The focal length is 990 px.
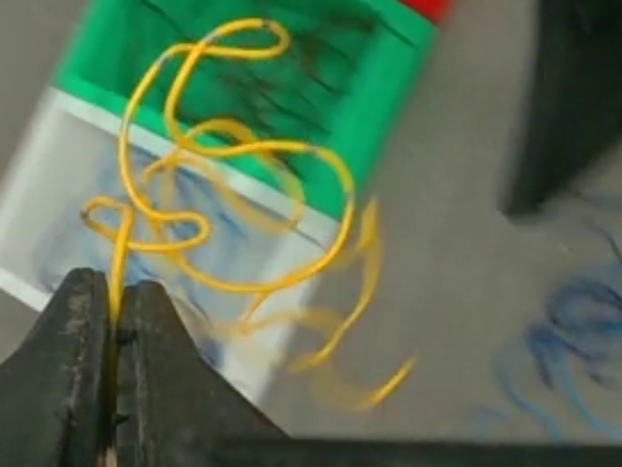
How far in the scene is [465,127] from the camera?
583 millimetres

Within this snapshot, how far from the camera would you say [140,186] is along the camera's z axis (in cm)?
61.9

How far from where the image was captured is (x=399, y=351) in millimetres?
575

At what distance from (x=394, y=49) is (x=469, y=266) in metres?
0.13

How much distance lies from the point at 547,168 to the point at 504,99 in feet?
0.83

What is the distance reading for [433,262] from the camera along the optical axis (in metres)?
0.58

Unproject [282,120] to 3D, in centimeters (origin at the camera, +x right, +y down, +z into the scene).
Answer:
(-1.9, -6.9, 60.8)

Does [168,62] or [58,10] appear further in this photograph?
[58,10]

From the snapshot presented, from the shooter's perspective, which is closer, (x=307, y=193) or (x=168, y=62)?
(x=307, y=193)

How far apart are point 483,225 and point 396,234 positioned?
1.87 inches

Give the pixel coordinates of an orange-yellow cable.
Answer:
[229,177]

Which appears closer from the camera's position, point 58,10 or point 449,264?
point 449,264

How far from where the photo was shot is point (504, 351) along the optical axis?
56.0 cm

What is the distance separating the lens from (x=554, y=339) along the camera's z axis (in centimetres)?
55.5

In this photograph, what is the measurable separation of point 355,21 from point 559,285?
183mm

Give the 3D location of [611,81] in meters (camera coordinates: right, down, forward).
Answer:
(0.088, -0.046, 0.315)

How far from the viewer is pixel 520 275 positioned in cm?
56.4

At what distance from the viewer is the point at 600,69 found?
1.014ft
